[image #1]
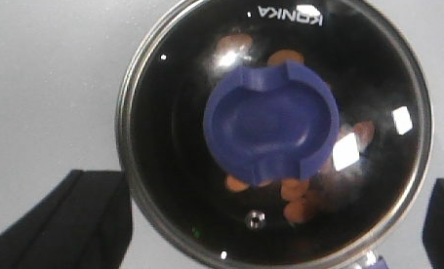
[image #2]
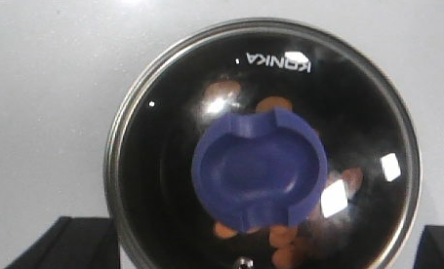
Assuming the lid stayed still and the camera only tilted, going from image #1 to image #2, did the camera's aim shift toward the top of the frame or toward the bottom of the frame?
Toward the top of the frame.
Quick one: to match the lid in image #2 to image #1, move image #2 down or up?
Up.
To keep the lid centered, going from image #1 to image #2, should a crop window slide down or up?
Down.
